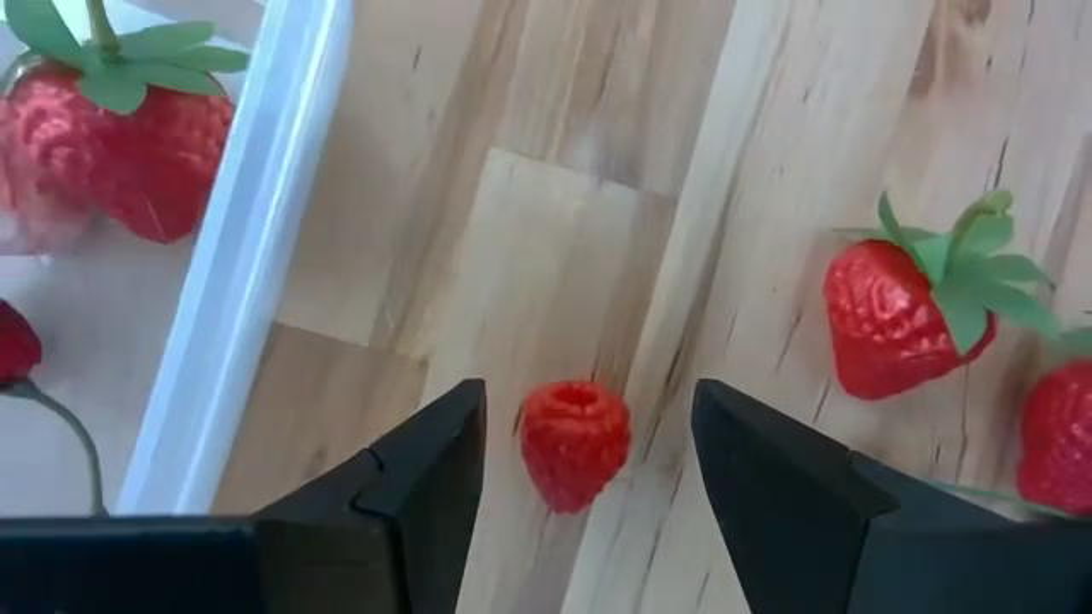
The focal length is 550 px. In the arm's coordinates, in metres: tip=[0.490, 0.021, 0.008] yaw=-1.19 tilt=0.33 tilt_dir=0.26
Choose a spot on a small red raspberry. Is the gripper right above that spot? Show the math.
Small red raspberry: at (572, 446)
Going straight down, the gripper lands at: (599, 405)
Gap right in the image ≈ -0.006 m
Gap up in the image ≈ -0.007 m
Image right, in the arm's axes = (cos(yaw), sin(yaw)) = (cos(-1.19), sin(-1.19)) = (0.372, -0.928)
Image up, in the arm's axes = (-sin(yaw), cos(yaw)) = (0.928, 0.372)
Move = gap right × image right + gap up × image up = -0.006 × (0.372, -0.928) + (-0.007) × (0.928, 0.372) = (-0.009, 0.003) m
New position = tip + move = (0.490, 0.021) + (-0.009, 0.003) = (0.481, 0.024) m
Length of the move = √((-0.009)² + 0.003²) = 0.009 m
Lined up (within 0.02 m)? 0.009 < 0.02, so yes
